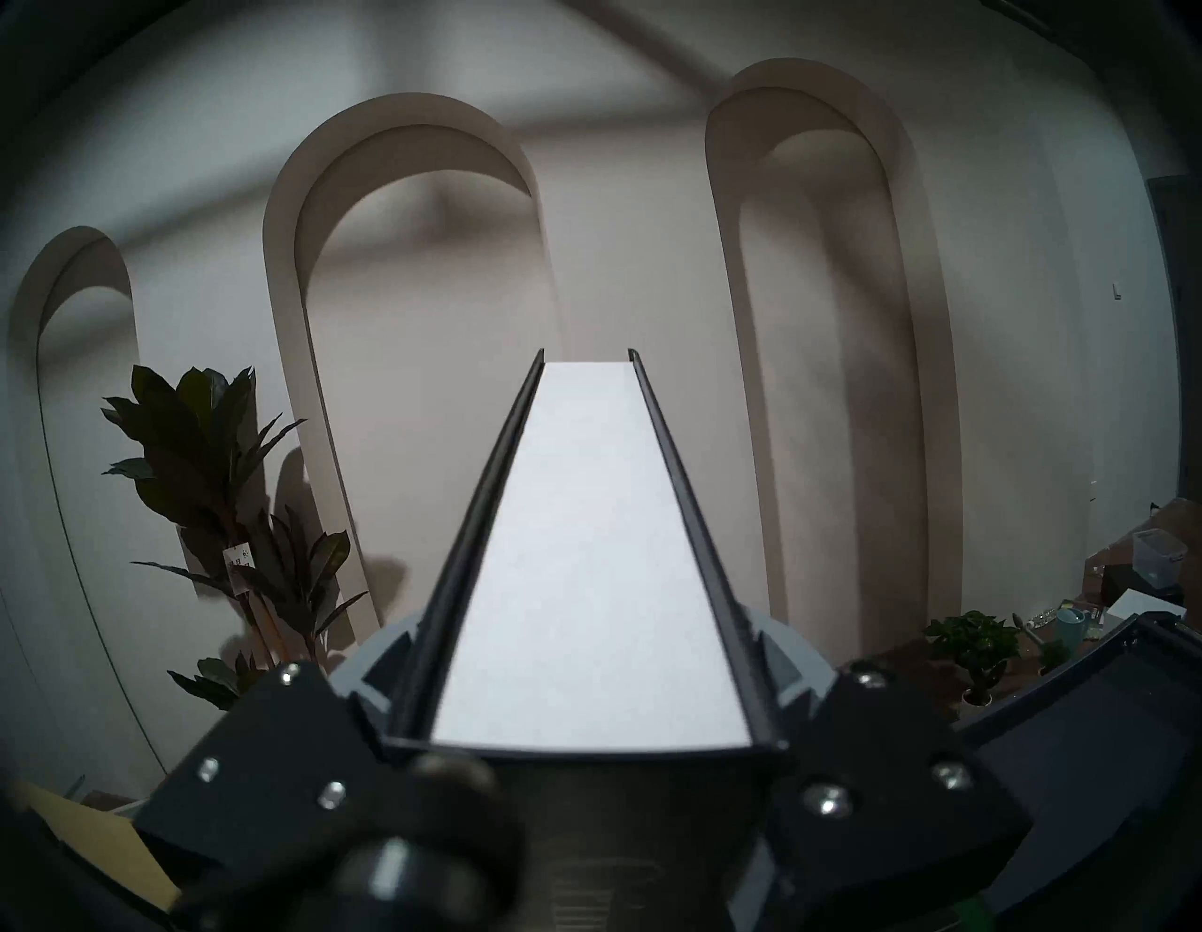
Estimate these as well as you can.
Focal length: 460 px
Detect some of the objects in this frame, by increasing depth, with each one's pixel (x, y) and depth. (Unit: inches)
1. tall dark green plant: [194, 468]; 37.6 in
2. green potted plant: [194, 468]; 37.6 in
3. white paper: [240, 554]; 43.2 in
4. tall dark green plant: [296, 576]; 47.6 in
5. green potted plant: [982, 645]; 50.0 in

